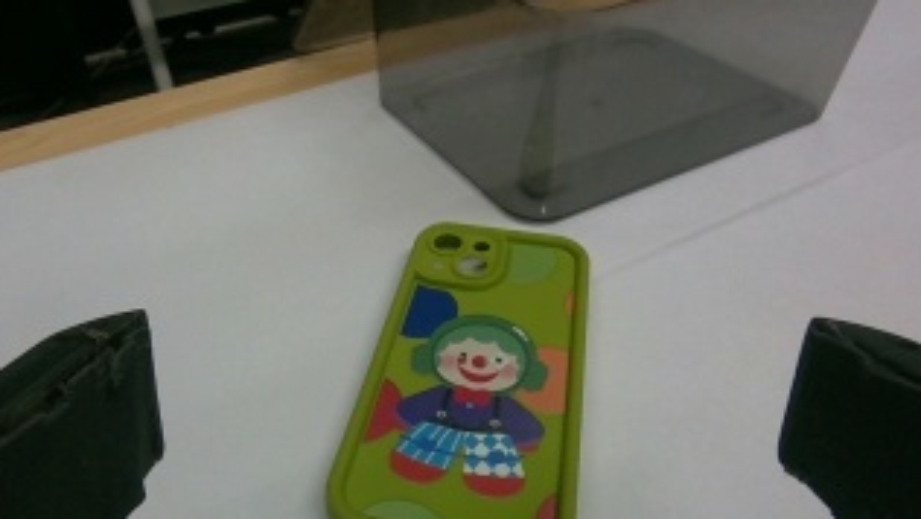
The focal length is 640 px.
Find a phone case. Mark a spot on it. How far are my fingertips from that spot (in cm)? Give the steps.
Where the fingertips would meet: at (464, 357), depth ≈ 11.4 cm
Phone case: at (456, 465), depth ≈ 20.0 cm
Ahead = object depth − fingertip depth = 20.0 − 11.4 = 8.6 cm
Right of the fingertips ≈ 0.5 cm
Down from the fingertips ≈ 4.0 cm
Distance = √(ahead² + right² + down²) = √(8.6² + 0.5² + 4.0²) = 9.5 cm
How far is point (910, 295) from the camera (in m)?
0.264
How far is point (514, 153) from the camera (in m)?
0.285
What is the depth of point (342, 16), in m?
0.429
